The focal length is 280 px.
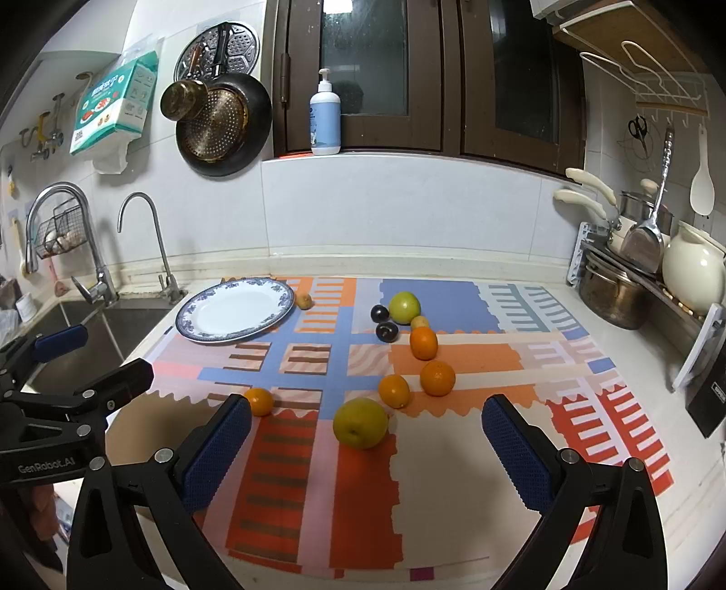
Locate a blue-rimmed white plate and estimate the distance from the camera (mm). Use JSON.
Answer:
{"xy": [236, 310], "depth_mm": 457}

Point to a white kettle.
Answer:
(694, 272)

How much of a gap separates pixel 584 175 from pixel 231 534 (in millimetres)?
753

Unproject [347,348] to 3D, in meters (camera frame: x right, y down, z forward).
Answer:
(-0.026, 0.048, 0.375)

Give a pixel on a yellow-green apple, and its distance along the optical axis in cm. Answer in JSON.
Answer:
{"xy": [361, 423], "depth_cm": 22.4}

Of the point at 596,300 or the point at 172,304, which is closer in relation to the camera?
the point at 596,300

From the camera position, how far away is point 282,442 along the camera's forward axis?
0.245 m

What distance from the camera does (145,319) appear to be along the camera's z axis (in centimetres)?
46.1

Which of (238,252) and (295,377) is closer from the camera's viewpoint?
(295,377)

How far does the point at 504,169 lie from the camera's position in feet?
1.538

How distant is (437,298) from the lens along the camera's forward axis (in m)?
0.498

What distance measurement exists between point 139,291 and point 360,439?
27.52 inches

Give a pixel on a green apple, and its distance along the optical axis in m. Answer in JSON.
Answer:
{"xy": [405, 307], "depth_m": 0.401}

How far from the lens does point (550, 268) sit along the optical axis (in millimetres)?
562

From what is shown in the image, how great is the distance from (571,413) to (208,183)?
748mm

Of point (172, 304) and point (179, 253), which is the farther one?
point (179, 253)

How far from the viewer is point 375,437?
8.85 inches

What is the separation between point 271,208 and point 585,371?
24.96 inches

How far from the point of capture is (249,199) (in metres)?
0.510

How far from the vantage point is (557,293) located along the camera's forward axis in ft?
1.723

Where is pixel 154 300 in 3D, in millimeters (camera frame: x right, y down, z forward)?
(-511, -30, 529)
